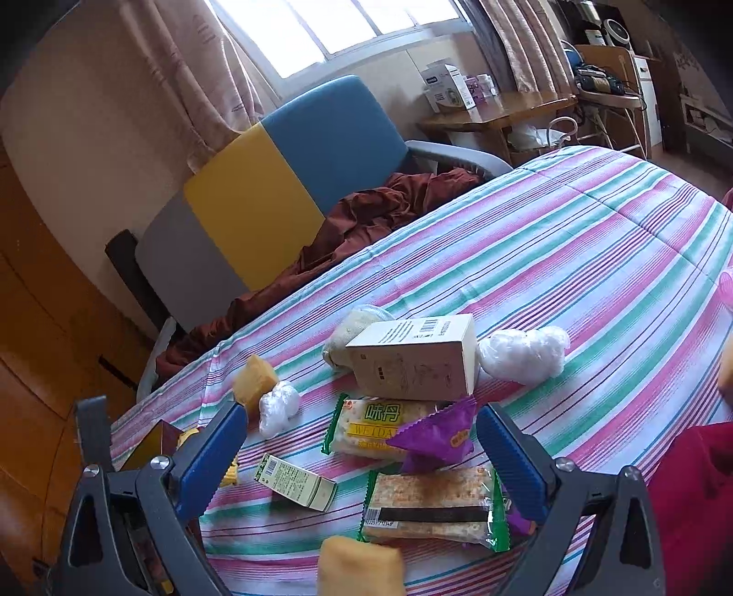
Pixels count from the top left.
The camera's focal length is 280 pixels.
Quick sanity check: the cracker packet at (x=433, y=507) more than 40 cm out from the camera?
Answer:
Nope.
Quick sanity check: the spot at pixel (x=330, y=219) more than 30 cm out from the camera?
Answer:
Yep.
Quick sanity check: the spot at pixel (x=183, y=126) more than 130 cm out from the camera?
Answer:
Nope.
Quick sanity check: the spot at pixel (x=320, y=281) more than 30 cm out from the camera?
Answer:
Yep.
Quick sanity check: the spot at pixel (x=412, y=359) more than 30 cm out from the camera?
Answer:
Nope.
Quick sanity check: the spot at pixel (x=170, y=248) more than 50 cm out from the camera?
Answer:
Yep.
